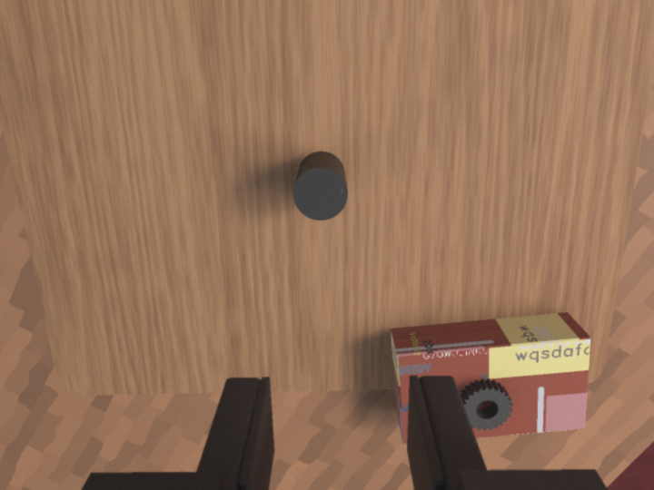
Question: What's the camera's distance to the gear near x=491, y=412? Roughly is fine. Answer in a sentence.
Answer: The distance between the lens and the gear near x=491, y=412 is 31 centimeters.

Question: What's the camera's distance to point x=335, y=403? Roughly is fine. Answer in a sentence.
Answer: The distance between the lens and point x=335, y=403 is 36 centimeters.

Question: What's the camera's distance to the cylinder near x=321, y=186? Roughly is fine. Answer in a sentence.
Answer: The distance between the lens and the cylinder near x=321, y=186 is 26 centimeters.

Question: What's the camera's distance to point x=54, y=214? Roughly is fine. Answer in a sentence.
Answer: The distance between the lens and point x=54, y=214 is 31 centimeters.

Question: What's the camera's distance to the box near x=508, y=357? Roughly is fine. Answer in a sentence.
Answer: The distance between the lens and the box near x=508, y=357 is 31 centimeters.

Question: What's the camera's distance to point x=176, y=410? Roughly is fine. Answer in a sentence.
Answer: The distance between the lens and point x=176, y=410 is 36 centimeters.

